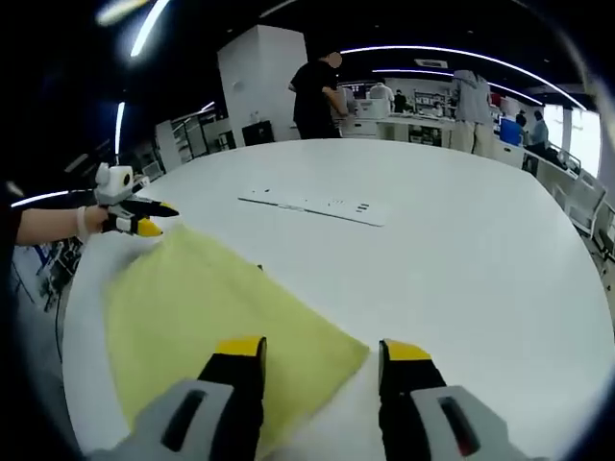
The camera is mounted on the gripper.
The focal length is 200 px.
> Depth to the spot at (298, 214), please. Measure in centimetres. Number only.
29.1
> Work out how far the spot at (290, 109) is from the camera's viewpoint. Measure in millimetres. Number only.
2309
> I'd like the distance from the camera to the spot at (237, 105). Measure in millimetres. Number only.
2210
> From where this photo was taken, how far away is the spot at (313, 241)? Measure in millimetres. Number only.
233
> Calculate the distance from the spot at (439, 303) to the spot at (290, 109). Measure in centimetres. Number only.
293.4
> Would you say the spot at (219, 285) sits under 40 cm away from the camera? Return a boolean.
true
